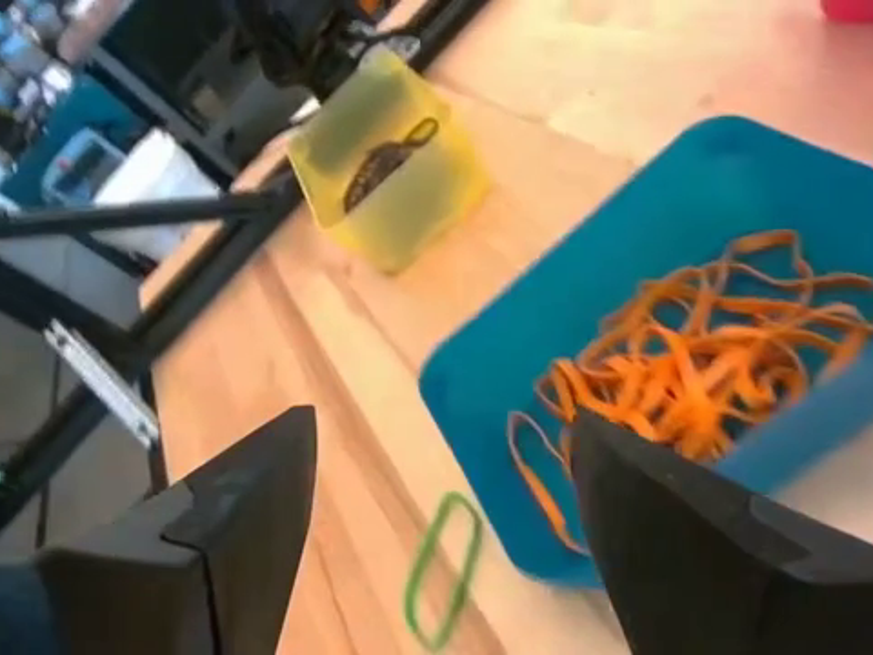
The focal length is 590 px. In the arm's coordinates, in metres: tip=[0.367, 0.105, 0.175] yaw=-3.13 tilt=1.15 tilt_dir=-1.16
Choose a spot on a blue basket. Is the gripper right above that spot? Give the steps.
Blue basket: pixel (741, 181)
Going straight down, the gripper lands at: (742, 601)
Error right in the image ≈ 0.062 m
Error up in the image ≈ 0.166 m
Image right, in the arm's axes = (cos(yaw), sin(yaw)) = (cos(-3.13), sin(-3.13)) = (-1.000, -0.012)
Image up, in the arm's axes = (-sin(yaw), cos(yaw)) = (0.012, -1.000)
Move = error right × image right + error up × image up = 0.062 × (-1.000, -0.012) + 0.166 × (0.012, -1.000) = (-0.060, -0.167) m
Target = tip + move = (0.367, 0.105) + (-0.060, -0.167) = (0.307, -0.062) m
Distance to move = √((-0.060)² + (-0.167)²) = 0.177 m
Lined up (within 0.02 m)? 0.177 ≥ 0.02, so no
